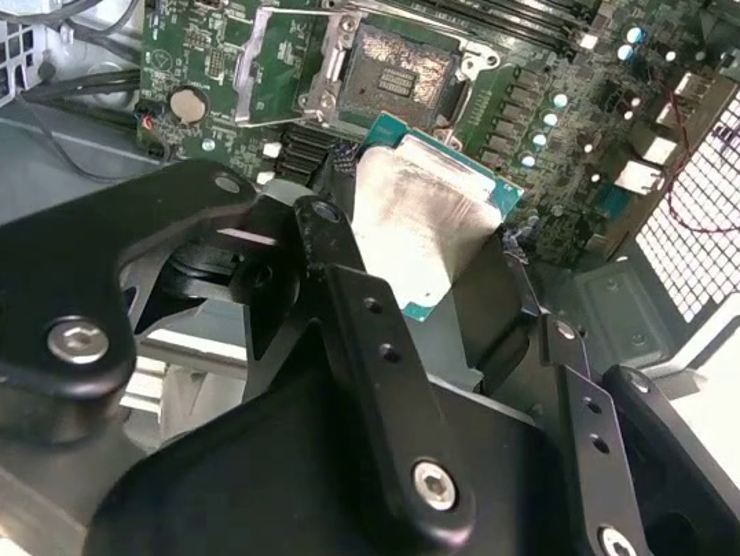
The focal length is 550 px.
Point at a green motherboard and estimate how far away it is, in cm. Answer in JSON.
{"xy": [521, 40], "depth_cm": 29.7}
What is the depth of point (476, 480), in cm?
7.4
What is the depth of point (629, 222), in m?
0.336
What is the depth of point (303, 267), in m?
0.098
